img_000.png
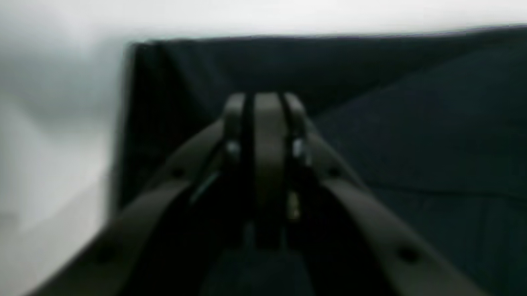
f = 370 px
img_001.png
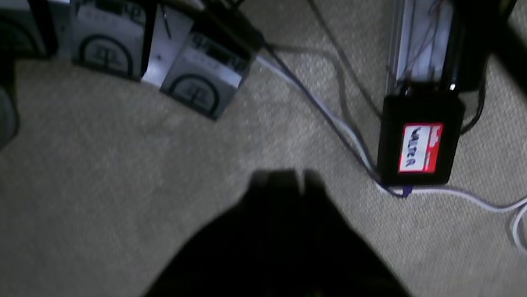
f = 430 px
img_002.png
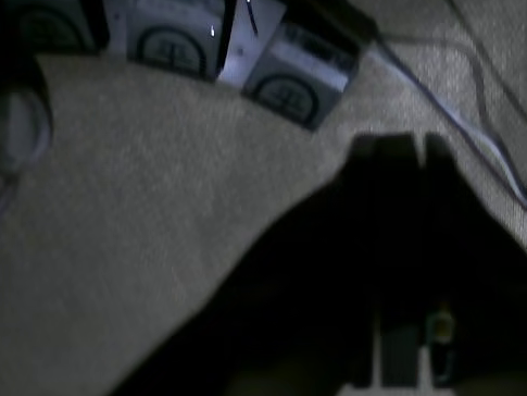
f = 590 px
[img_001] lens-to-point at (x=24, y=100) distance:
26.9 inches
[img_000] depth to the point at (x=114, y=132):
7.8 inches
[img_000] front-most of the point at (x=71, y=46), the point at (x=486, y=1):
the point at (x=71, y=46)
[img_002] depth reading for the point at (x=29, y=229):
35.0 inches
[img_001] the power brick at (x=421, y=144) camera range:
22.9 inches
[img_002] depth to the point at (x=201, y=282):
34.9 inches
